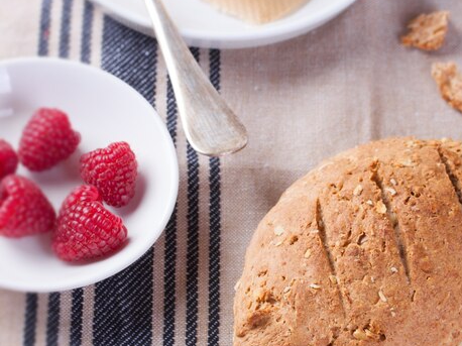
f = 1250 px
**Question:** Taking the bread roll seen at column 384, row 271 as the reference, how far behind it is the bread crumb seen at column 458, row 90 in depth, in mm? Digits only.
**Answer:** 64

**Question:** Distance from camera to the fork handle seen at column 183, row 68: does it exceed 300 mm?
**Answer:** Yes.

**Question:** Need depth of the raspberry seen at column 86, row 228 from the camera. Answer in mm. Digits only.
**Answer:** 381

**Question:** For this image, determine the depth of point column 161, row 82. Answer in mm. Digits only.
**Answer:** 430

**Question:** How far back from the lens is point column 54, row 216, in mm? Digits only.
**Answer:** 395

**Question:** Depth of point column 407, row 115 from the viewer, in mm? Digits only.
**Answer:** 435

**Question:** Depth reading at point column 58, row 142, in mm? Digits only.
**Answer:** 399

